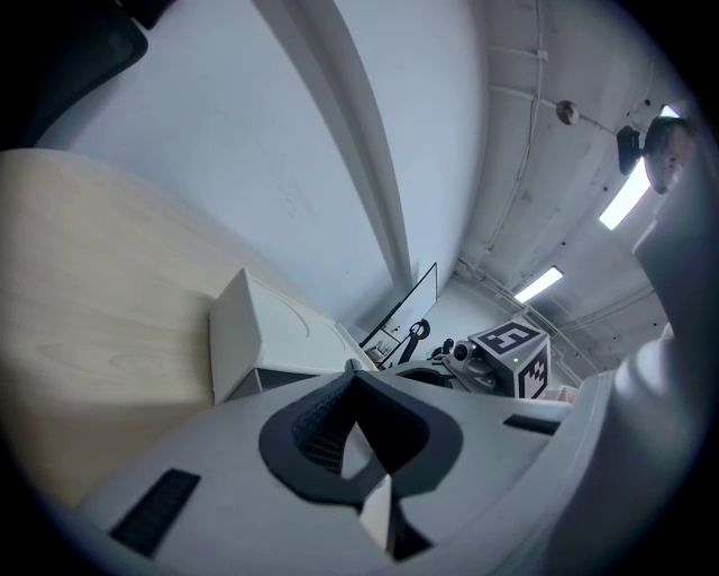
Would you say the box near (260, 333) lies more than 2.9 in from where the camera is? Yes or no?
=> yes
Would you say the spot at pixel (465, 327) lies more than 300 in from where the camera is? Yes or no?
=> no
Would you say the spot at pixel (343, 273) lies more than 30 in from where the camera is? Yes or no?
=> yes
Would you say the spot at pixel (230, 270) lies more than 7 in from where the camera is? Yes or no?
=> yes
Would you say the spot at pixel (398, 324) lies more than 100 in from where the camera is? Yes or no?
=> no
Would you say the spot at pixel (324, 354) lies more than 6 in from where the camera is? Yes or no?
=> yes
